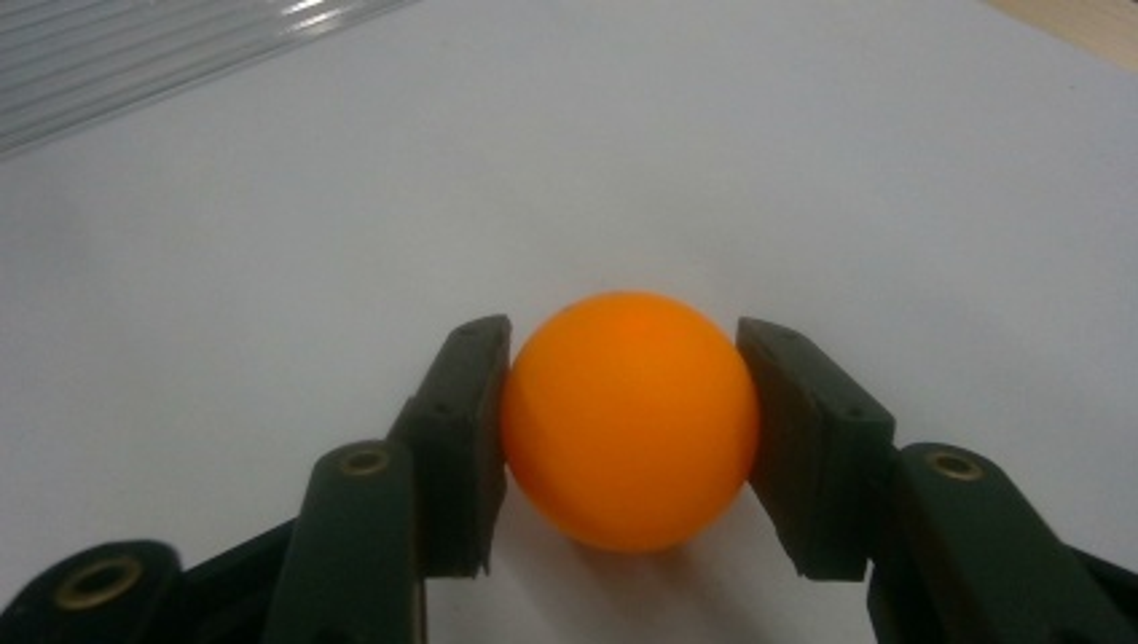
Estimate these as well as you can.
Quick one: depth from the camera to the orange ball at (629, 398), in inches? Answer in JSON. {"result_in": 2.8}
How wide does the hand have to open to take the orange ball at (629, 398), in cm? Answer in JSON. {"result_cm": 3.4}
